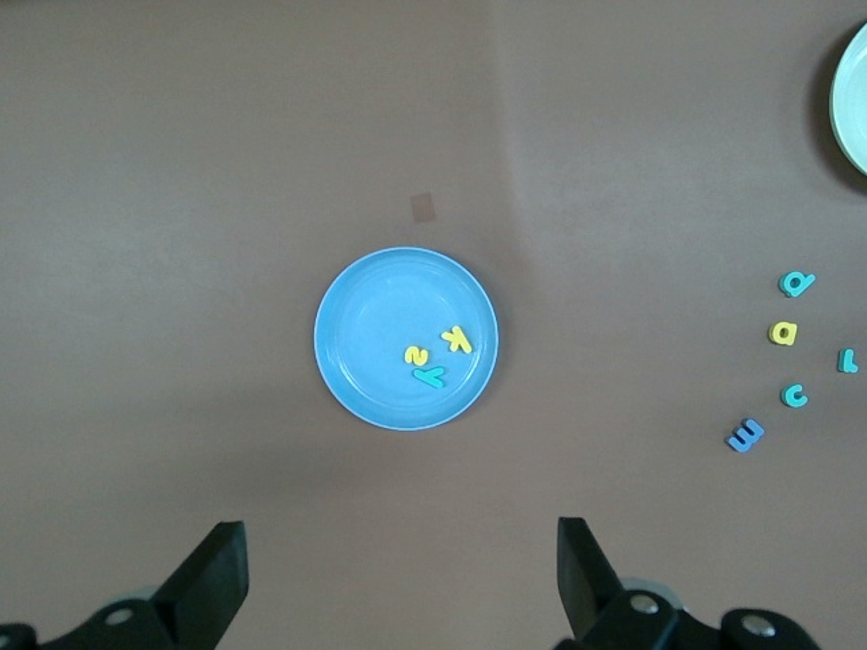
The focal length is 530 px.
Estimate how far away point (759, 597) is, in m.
0.601
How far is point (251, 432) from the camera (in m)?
0.599
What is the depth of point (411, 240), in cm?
57.6
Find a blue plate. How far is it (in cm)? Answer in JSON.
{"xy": [396, 298], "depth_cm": 57.6}
